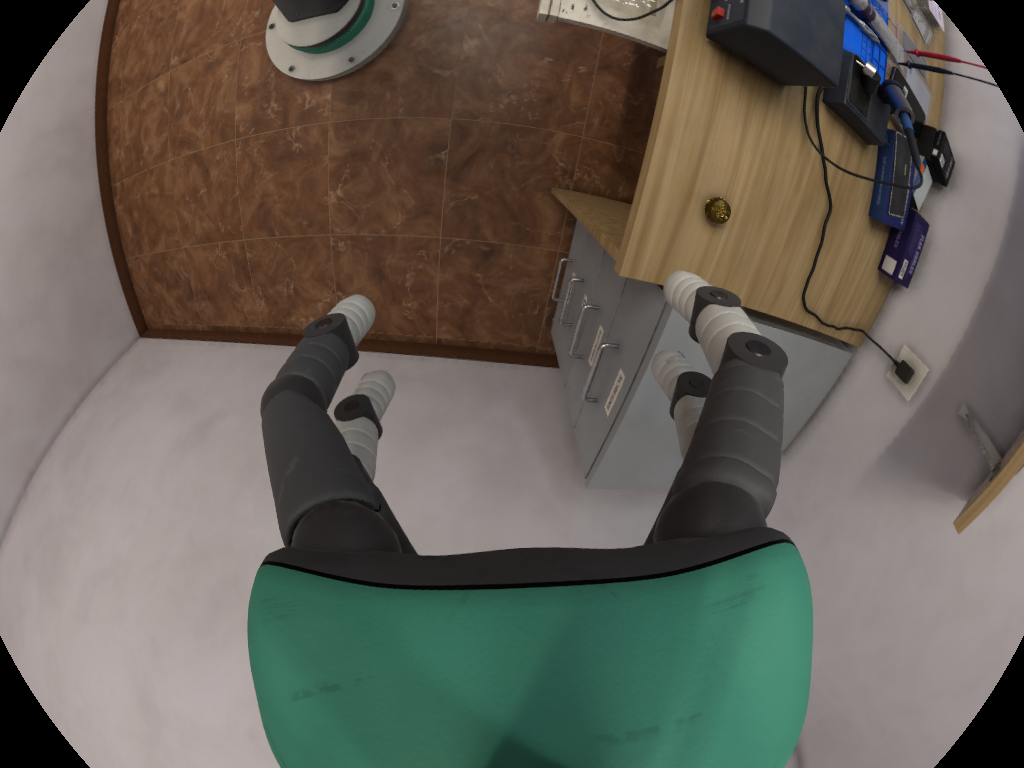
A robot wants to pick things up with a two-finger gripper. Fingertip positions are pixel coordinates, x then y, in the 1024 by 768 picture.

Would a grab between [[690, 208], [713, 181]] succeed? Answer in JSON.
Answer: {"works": false, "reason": "misses"}

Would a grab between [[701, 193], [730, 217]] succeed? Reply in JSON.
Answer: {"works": true}

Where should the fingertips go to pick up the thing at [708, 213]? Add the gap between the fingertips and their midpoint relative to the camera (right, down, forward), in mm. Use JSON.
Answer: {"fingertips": [[707, 227], [721, 190]], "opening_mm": 54, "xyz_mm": [256, -220, 343]}

